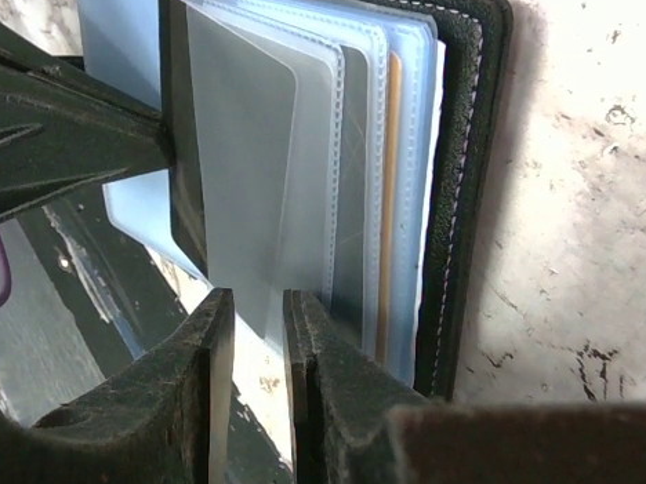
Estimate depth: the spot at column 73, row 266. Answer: 312mm
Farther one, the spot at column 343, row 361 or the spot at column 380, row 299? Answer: the spot at column 380, row 299
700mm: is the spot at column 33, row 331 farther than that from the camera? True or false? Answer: false
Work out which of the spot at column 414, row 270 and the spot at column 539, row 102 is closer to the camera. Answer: the spot at column 539, row 102
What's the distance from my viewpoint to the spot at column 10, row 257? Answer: 430mm
